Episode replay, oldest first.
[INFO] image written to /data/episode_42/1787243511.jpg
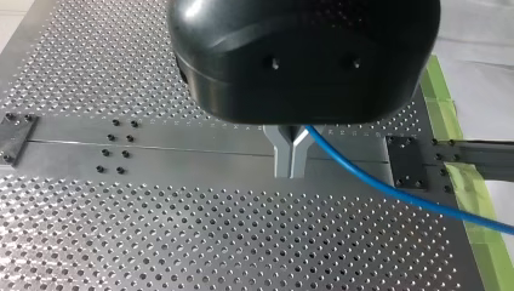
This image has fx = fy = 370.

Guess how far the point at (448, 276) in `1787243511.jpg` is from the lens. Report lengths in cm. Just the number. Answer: 49.1
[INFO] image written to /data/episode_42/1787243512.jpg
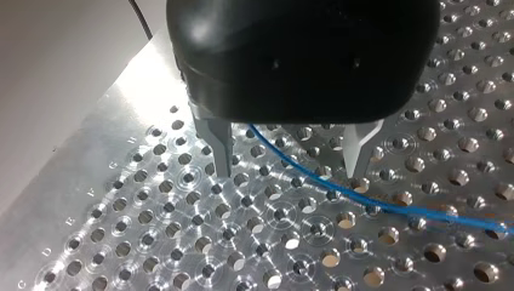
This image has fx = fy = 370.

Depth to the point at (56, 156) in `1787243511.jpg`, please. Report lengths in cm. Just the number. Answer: 56.9
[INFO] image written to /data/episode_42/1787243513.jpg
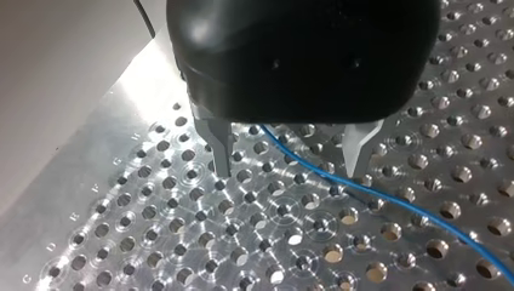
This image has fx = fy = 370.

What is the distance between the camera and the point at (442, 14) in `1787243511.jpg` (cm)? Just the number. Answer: 82.7
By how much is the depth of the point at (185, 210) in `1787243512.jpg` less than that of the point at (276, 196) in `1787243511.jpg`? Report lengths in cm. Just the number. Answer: 35.0
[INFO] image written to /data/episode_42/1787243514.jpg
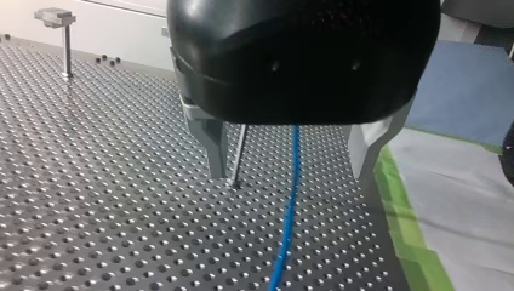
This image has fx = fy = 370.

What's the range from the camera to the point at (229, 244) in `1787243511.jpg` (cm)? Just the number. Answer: 50.5
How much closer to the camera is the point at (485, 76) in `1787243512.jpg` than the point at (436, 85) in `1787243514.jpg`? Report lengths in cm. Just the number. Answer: 81.3
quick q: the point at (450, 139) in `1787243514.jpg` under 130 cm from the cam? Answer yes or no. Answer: Yes
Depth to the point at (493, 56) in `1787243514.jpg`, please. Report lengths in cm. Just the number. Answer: 114.5
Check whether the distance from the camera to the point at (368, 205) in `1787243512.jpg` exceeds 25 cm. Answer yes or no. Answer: No
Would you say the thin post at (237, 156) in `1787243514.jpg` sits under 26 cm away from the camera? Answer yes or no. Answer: No
